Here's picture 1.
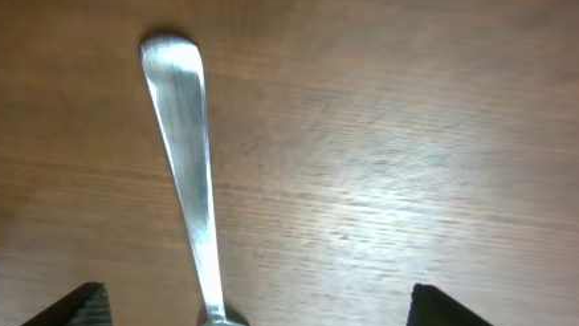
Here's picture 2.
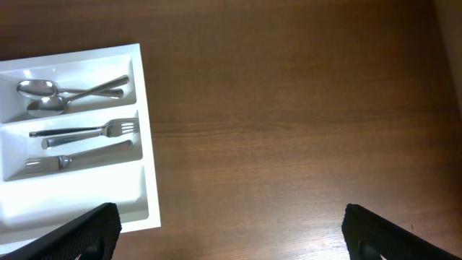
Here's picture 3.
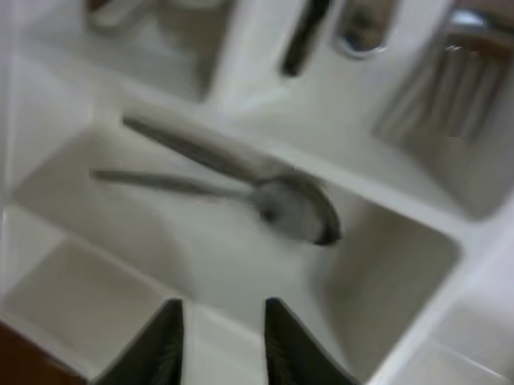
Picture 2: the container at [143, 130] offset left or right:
left: 0.155 m
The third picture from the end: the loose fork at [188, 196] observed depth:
0.164 m
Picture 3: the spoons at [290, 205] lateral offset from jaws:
right: 0.032 m
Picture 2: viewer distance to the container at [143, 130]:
0.417 m
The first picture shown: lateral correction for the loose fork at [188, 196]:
left
